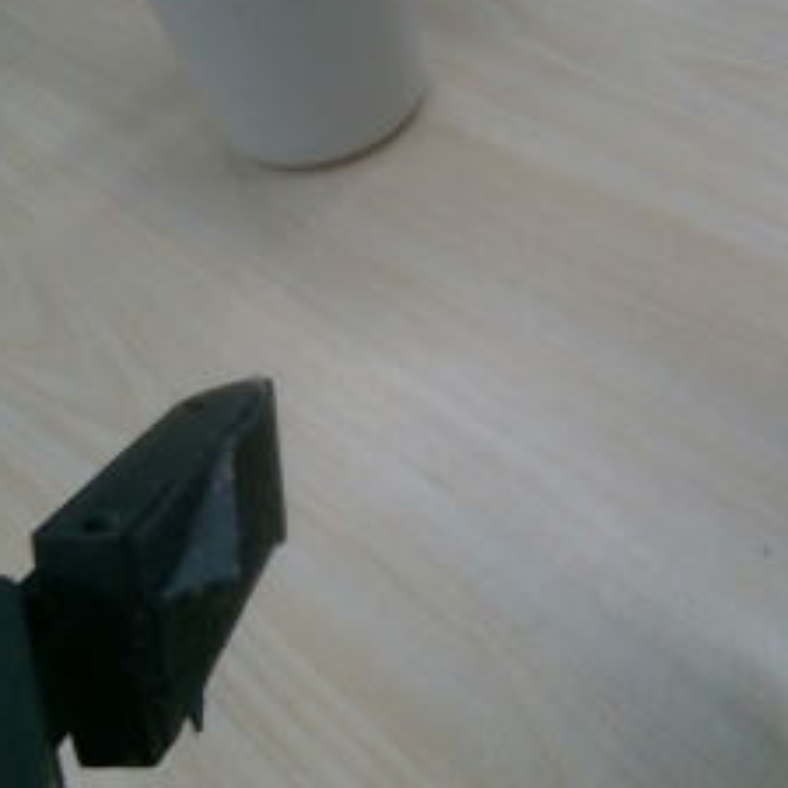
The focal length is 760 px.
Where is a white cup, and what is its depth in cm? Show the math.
Position in the image: (288, 26)
Endpoints: (180, 57), (418, 57)
Span in pixels = 418 - 180 = 238 px
Actual span ≈ 6.7 cm
Depth = focal length · actual span / span in pixels = 760 · 6.7 / 238 = 21.4 cm
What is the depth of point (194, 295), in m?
0.209
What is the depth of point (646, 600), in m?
0.144
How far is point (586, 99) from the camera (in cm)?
23.8
